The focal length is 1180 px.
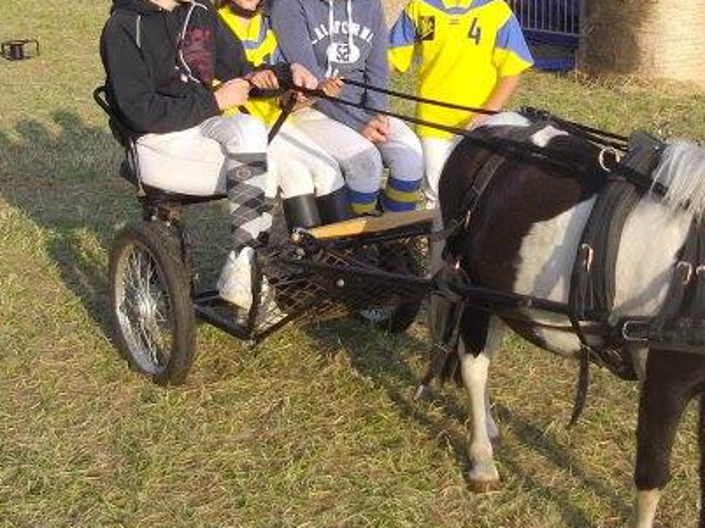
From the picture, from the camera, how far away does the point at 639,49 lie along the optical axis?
11.3 metres

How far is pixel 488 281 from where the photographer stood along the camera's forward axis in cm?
392

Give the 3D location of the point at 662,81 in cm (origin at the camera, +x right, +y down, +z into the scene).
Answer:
(305, -179, 1129)

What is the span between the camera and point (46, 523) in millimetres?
4255

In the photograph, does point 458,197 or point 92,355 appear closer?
point 458,197

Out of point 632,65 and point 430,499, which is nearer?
point 430,499

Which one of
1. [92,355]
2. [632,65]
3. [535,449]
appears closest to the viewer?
[535,449]

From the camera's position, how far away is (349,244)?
15.5ft

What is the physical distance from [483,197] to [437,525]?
1133 mm

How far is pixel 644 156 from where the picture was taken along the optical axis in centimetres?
339

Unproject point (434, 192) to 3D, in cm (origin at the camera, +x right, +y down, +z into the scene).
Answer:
(36, -32, 522)

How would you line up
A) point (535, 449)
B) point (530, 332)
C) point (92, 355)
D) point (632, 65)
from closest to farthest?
1. point (530, 332)
2. point (535, 449)
3. point (92, 355)
4. point (632, 65)

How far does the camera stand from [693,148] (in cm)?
345

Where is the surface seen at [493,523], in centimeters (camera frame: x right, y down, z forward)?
(49, 89, 413)

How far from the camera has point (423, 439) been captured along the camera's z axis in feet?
15.6

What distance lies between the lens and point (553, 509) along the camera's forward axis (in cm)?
418

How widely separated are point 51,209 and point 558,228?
17.0 ft

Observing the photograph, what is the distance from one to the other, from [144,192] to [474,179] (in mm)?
1697

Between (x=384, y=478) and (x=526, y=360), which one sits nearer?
(x=384, y=478)

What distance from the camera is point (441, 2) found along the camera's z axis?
5225 mm

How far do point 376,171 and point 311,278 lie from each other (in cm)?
64

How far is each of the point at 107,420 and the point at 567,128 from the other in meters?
2.28

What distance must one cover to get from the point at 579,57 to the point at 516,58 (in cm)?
738
